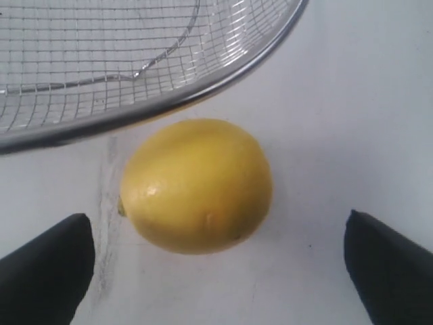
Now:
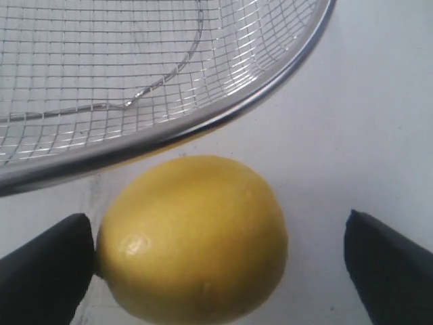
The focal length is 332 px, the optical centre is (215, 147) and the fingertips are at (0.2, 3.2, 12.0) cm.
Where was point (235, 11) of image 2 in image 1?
out of view
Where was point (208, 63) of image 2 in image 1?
[206, 37]
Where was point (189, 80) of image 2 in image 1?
[189, 53]
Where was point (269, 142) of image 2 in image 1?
[260, 107]
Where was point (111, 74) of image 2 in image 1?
[120, 48]
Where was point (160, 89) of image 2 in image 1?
[164, 61]
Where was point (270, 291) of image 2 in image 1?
[259, 222]
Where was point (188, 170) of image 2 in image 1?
[192, 130]
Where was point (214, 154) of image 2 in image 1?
[213, 116]
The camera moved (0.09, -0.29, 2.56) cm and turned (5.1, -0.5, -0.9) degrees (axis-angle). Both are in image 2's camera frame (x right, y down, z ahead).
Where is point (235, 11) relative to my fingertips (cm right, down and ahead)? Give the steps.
Same point in image 1: out of view, so can't triangulate
Estimated depth ≈ 17.6 cm
Right of the camera = (x - centre x) · depth / focal length = (235 - 215) · 17.6 / 332 = 1.1 cm
Down from the camera = (y - centre y) · depth / focal length = (11 - 147) · 17.6 / 332 = -7.2 cm
Offset = (right, down, depth) - fingertips = (1.1, -7.2, 17.6) - (0.2, 3.2, 12.0) = (0.9, -10.4, 5.6) cm
Would closing now pinch that exact spot? no
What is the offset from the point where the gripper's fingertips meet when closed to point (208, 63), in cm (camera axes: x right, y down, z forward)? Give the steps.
Same point in image 1: (206, 37)
Lens distortion: small
Without the rotation = (206, 37) rotated by (-5.1, 0.5, 0.9) degrees = (211, 69)
Disparity in y = 69 - 63 = 6 px, too small to triangulate
Estimated depth ≈ 17.1 cm
Right of the camera = (x - centre x) · depth / focal length = (208 - 215) · 17.1 / 332 = -0.4 cm
Down from the camera = (y - centre y) · depth / focal length = (63 - 147) · 17.1 / 332 = -4.3 cm
Offset = (right, down, depth) - fingertips = (-0.4, -4.3, 17.1) - (0.2, 3.2, 12.0) = (-0.6, -7.5, 5.1) cm
Would closing now pinch that exact spot? no
